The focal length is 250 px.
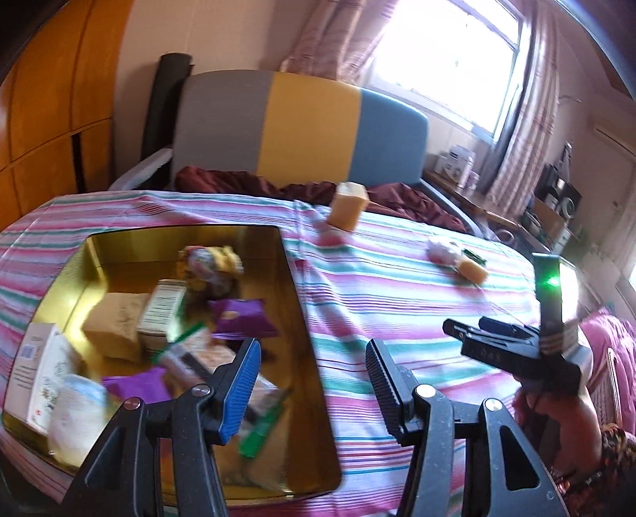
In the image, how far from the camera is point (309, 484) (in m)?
0.130

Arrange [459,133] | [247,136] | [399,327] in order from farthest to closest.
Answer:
[459,133], [247,136], [399,327]

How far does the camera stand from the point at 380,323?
0.271 meters

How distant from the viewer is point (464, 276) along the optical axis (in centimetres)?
39.1

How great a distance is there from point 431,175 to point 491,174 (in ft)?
2.228

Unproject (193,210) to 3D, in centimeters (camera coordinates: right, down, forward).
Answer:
(-21.3, -12.0, 39.1)

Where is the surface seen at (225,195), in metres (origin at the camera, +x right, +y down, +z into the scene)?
(-0.180, -0.172, 0.468)

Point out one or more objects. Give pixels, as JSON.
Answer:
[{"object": "open gold-lined tin", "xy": [291, 325]}]

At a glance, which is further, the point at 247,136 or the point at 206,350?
the point at 247,136

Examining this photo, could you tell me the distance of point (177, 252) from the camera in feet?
0.922

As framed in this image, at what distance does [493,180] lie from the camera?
1350 mm

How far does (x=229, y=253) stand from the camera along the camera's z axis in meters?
0.251

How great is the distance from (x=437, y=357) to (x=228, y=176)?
0.590 metres

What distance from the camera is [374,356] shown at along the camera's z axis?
0.338ft

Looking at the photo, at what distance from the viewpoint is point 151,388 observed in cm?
12.2

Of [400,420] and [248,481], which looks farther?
[248,481]

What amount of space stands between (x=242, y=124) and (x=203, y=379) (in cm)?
95.6

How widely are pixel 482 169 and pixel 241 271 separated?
1.939 meters
